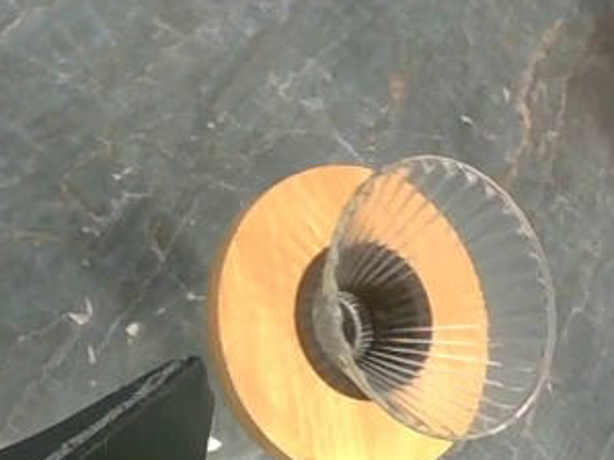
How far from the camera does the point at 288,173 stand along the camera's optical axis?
507mm

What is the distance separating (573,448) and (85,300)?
0.328m

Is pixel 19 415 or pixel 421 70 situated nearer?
pixel 19 415

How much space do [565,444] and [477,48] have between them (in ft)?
0.913

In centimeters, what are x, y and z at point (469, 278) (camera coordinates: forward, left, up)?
(34.4, -6.4, -1.9)

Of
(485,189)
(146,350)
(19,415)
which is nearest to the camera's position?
(485,189)

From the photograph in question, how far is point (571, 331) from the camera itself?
0.593 m

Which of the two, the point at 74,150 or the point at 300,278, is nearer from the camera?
the point at 300,278

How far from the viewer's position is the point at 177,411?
13.4 centimetres

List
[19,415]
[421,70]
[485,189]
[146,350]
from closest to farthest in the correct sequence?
[485,189], [19,415], [146,350], [421,70]

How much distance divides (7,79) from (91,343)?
0.129 meters

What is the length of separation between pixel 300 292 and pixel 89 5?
0.228 metres

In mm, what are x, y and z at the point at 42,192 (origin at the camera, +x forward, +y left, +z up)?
(436, 119, 17)

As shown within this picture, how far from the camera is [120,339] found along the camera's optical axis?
43.7 cm

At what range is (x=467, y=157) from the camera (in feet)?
1.907

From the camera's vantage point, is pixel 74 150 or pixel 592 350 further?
pixel 592 350

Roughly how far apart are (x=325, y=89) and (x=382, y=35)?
64 millimetres

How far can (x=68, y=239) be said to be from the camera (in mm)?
437

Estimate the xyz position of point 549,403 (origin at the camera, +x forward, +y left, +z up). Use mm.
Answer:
(567, -160, -115)

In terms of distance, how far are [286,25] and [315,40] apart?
0.020m

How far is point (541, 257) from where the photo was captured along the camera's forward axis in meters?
0.315

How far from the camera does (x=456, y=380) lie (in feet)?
1.124

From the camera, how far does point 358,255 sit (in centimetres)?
33.3
